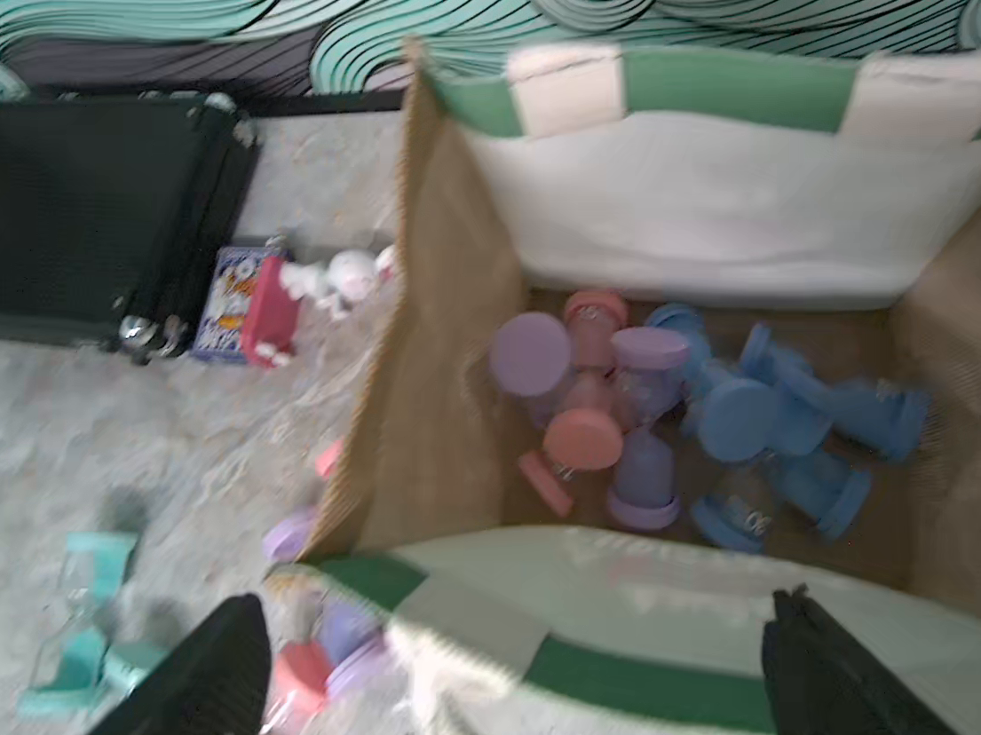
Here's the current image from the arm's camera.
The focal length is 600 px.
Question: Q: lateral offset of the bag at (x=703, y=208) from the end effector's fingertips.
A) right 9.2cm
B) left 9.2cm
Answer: A)

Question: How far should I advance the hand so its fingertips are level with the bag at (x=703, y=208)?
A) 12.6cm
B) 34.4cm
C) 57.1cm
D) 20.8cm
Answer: D)

